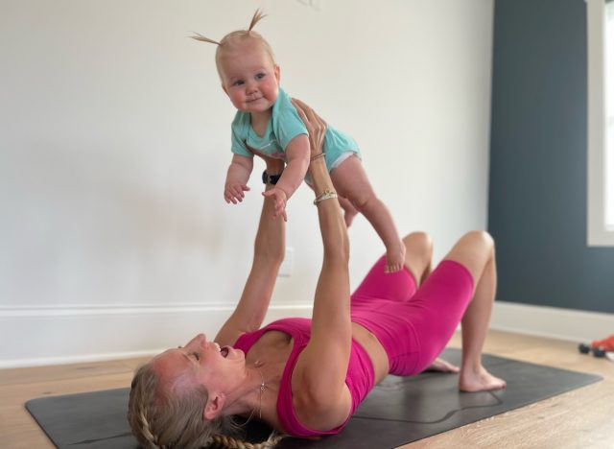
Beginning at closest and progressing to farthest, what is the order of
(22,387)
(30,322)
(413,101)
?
(22,387) < (30,322) < (413,101)

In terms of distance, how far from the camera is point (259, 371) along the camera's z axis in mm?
1254

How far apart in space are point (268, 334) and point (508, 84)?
3230 millimetres

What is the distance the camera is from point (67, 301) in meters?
2.06

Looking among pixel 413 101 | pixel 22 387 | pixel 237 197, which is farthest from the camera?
pixel 413 101

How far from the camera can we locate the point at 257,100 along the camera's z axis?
142 cm

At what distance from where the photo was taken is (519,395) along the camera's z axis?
178cm

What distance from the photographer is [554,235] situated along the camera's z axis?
3443 mm

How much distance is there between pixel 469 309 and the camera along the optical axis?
1781mm

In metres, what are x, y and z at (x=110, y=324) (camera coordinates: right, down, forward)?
(-0.83, 0.42, 2.16)

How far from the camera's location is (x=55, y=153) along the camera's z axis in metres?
2.03

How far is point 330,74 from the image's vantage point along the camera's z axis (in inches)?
115

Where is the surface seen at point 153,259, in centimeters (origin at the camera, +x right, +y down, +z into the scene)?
(-68, 16, 228)

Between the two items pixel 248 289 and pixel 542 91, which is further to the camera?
pixel 542 91

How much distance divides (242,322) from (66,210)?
98 cm

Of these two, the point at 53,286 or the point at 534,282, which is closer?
the point at 53,286

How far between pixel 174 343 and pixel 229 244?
53cm

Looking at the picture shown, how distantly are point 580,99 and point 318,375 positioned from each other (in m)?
3.07

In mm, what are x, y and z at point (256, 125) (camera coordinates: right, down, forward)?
(-149, -294, 1514)

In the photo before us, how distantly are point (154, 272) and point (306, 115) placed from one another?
1177 mm

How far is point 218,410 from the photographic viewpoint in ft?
3.72

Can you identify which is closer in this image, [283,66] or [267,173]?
[267,173]

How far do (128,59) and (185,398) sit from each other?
1.65m
